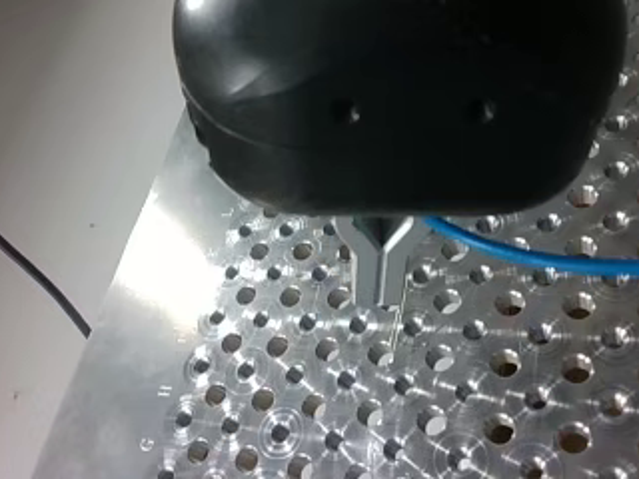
closer: the spot at pixel <222, 308> or the spot at pixel <578, 232>: The spot at pixel <578, 232>.
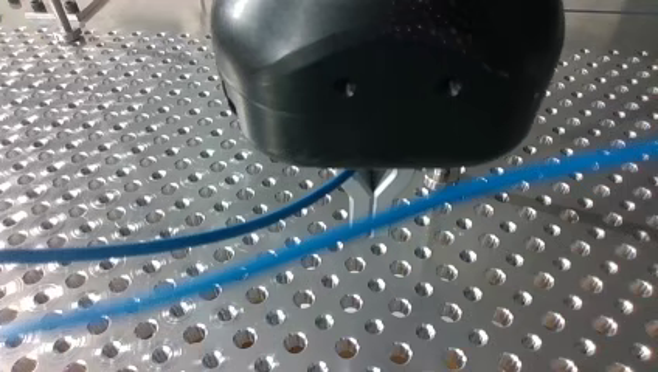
closer: the spot at pixel <6, 327> or the spot at pixel <574, 186>: The spot at pixel <6, 327>.
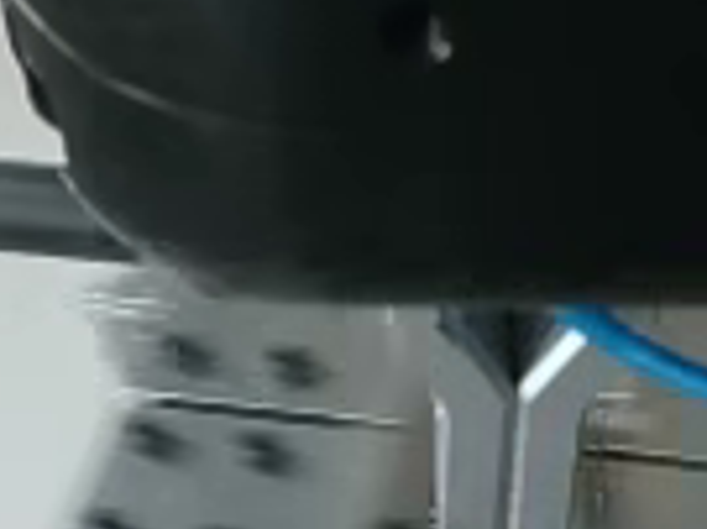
closer: the spot at pixel <180, 426> or the spot at pixel <13, 390>: The spot at pixel <180, 426>.
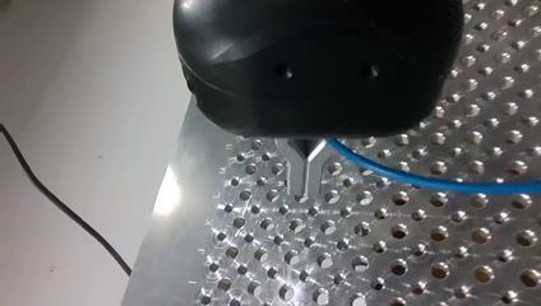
closer: the spot at pixel <139, 255> or the spot at pixel <266, 277>: The spot at pixel <266, 277>.
